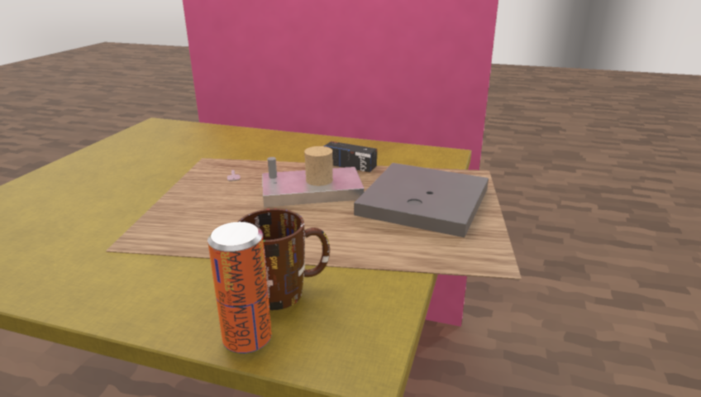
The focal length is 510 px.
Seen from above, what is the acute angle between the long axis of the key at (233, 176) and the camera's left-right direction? 77 deg.
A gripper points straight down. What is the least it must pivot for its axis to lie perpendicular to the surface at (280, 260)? 88 deg.
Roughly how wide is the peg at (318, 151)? 0.05 m.
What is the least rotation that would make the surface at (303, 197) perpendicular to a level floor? 1 deg.
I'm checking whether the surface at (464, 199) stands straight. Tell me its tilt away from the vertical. 90 deg.
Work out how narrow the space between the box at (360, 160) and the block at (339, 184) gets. 0.03 m.
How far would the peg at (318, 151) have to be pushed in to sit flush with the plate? 0.05 m.
